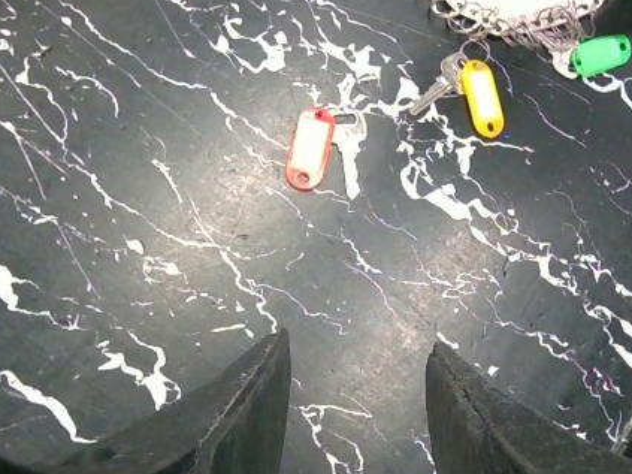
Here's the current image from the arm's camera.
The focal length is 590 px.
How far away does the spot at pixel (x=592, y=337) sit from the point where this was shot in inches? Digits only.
14.0

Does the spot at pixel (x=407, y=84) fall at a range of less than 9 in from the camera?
Nope

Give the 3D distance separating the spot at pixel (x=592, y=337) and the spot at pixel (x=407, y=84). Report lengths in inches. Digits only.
7.7

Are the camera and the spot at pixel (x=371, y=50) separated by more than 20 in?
Nope

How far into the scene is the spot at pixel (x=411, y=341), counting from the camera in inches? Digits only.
13.3

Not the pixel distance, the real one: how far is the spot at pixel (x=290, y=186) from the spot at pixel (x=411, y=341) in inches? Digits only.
4.5

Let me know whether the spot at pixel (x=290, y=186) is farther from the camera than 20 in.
Nope

